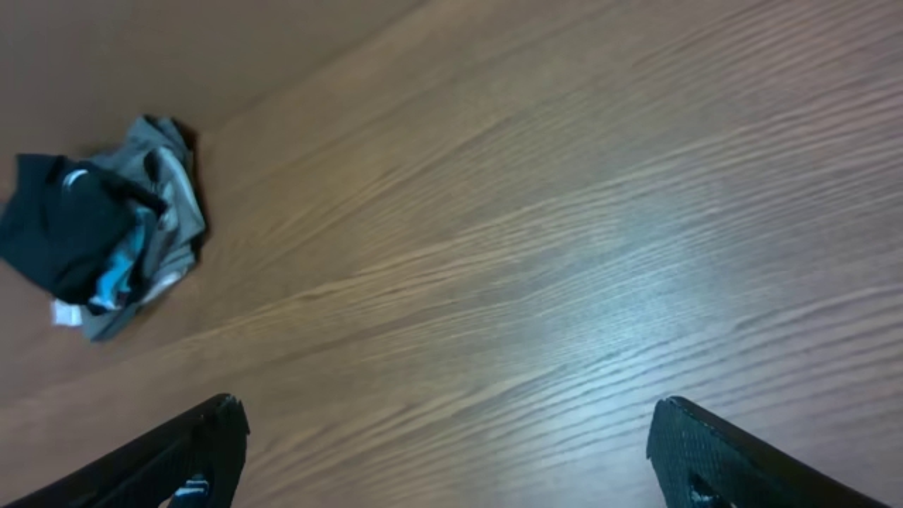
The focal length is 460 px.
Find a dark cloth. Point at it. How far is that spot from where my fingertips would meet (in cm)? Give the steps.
Where the fingertips would meet: at (446, 420), depth: about 9.5 cm
Dark cloth: at (67, 220), depth: about 60.3 cm
Forward = object depth - fingertip depth = 60.3 - 9.5 = 50.8 cm
Right of the fingertips: about -50.6 cm
Down from the fingertips: about -7.7 cm
Straight-line distance = sqrt(forward^2 + right^2 + down^2) = sqrt(50.8^2 + (-50.6)^2 + (-7.7)^2) = 72.1 cm
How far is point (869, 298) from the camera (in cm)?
32.9
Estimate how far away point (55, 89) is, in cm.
66.7
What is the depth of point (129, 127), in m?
0.759
